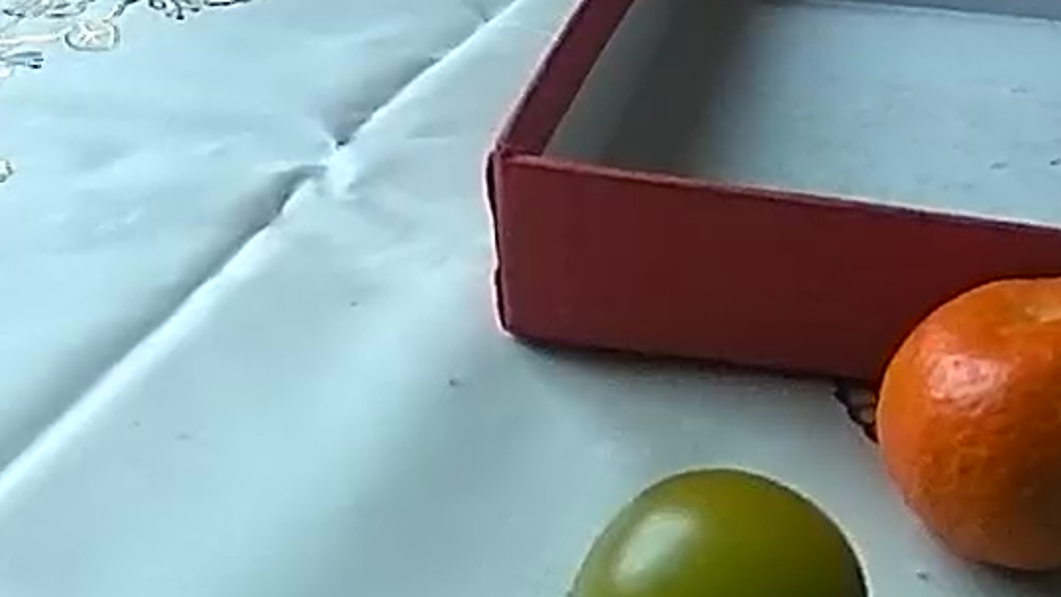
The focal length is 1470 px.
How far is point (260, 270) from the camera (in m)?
0.274
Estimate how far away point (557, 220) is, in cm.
23.3
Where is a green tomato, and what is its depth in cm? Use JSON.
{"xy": [714, 564], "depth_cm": 16.6}
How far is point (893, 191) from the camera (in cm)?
28.9
